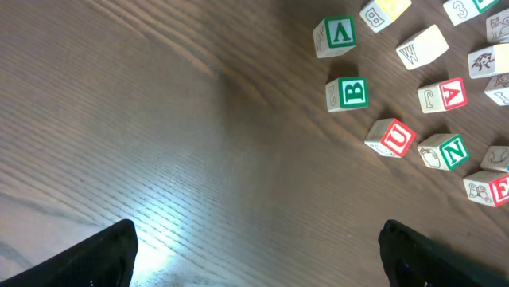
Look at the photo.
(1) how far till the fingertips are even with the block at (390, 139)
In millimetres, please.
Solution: 163
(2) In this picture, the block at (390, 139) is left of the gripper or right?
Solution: right
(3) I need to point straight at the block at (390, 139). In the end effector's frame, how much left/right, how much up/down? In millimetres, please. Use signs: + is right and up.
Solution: 135, -37
